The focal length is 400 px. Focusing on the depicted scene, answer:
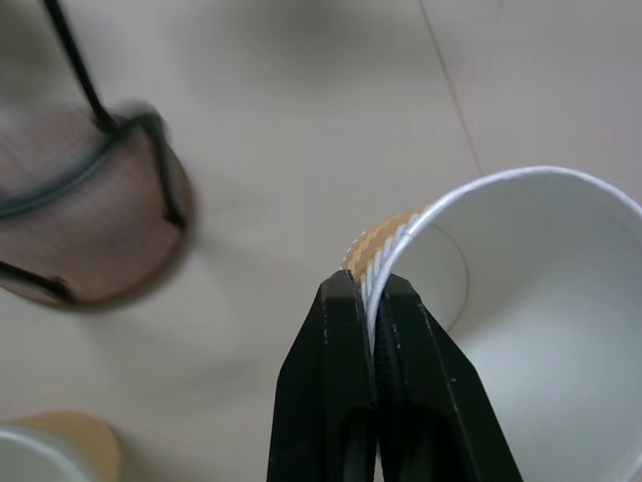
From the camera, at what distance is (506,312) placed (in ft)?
0.434

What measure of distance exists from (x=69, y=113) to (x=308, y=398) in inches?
8.85

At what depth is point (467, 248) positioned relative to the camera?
5.26 inches

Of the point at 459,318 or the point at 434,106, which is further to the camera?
the point at 434,106

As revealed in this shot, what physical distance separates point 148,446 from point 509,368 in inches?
6.83

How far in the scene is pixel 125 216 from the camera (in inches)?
8.32

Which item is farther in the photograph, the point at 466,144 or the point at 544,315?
the point at 466,144

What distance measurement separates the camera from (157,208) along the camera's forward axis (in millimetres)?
217

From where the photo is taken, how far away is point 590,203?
0.079m

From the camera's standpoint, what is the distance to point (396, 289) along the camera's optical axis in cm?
7.6

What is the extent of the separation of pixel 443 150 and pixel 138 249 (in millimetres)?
217

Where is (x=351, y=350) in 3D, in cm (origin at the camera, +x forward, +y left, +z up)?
(6.4, -0.6, -1.7)

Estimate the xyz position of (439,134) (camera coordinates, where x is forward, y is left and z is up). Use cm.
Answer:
(29.3, -9.2, 8.0)

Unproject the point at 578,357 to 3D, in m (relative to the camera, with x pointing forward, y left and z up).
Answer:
(0.108, -0.072, -0.032)

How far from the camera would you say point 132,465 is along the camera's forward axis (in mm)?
194

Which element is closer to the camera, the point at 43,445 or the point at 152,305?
the point at 43,445

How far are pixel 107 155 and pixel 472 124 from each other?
0.838 ft

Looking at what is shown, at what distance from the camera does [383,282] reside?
74 millimetres

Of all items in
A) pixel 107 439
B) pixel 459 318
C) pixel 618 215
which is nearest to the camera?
pixel 618 215

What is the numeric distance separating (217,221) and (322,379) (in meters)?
0.181

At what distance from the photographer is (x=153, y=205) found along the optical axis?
21.7 cm

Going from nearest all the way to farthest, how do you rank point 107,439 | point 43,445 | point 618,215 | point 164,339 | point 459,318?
1. point 618,215
2. point 43,445
3. point 459,318
4. point 107,439
5. point 164,339

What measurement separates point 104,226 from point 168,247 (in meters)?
0.034
